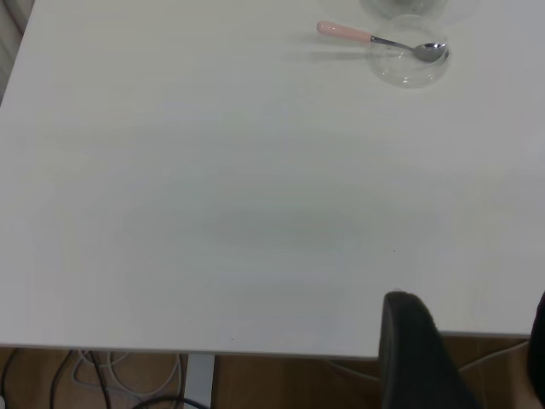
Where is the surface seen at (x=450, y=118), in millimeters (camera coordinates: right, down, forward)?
(180, -97, 551)

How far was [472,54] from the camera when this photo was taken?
586mm

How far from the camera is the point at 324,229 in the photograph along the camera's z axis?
49.9 centimetres

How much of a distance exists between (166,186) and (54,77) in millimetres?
191

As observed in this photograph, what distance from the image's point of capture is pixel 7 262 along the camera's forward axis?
1.602 ft

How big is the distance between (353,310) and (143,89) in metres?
0.33

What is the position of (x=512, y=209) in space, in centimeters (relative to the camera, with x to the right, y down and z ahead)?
(22.5, -0.1, 50.6)

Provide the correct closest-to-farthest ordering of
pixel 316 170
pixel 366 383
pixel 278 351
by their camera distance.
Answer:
pixel 278 351 < pixel 316 170 < pixel 366 383

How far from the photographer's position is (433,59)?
58.1 cm

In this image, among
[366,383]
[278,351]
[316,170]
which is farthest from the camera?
[366,383]

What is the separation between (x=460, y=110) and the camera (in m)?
0.56

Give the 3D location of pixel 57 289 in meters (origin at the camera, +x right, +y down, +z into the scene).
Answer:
(-0.200, 0.071, 0.477)

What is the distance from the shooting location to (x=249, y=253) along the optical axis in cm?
49.0

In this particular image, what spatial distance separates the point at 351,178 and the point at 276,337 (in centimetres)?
17.5

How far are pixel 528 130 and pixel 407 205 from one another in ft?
0.52

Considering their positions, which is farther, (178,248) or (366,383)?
(366,383)

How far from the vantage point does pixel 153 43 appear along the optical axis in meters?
0.60

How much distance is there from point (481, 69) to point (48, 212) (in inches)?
18.77

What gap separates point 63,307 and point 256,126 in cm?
25.6

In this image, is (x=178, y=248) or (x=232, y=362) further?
(x=232, y=362)

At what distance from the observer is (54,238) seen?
19.61 inches

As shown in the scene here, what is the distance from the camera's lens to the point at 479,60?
0.58m
